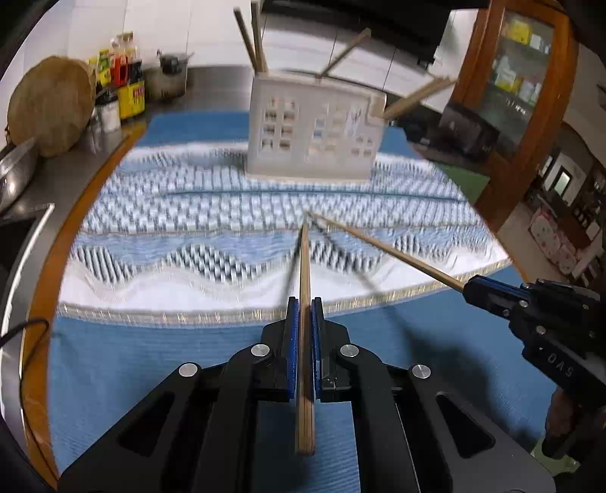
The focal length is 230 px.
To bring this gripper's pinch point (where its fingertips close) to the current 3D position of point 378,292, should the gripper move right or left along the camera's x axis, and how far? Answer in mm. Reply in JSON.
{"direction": "right", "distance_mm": 74}

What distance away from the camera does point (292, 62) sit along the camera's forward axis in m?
0.82

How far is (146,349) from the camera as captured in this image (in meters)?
0.14

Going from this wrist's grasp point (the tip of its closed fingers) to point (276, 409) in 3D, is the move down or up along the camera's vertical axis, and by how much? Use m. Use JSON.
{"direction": "down", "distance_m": 0.082}

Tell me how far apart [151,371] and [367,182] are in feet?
1.22

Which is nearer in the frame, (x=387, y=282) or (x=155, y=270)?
(x=155, y=270)

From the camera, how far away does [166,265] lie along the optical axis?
195mm

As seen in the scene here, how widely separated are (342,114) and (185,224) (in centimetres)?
22.9

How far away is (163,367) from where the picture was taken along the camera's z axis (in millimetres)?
135

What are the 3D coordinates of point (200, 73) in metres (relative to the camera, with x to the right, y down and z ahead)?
(-0.454, -0.737, 0.729)

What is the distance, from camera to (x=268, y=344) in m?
0.09

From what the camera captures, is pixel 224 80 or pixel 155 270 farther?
pixel 224 80

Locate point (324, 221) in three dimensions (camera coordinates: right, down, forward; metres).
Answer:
(0.023, -0.028, 0.281)

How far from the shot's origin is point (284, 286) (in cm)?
21.0

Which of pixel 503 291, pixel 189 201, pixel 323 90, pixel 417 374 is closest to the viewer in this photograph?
pixel 417 374

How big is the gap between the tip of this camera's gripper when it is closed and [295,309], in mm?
24

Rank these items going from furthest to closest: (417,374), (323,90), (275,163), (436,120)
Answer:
(436,120) > (275,163) > (323,90) > (417,374)

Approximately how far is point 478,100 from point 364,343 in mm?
1569

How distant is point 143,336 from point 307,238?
178mm

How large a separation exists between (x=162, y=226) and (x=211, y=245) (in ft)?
0.21

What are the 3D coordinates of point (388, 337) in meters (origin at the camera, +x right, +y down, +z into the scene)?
(0.075, 0.084, 0.191)

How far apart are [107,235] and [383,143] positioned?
59.0cm

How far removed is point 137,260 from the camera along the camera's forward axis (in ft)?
0.62

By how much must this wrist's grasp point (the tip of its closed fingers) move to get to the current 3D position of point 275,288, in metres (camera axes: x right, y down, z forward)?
(-0.026, 0.004, 0.075)

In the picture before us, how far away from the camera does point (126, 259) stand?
184mm

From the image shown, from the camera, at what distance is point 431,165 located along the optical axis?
50.4cm

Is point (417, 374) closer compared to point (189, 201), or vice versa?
point (417, 374)
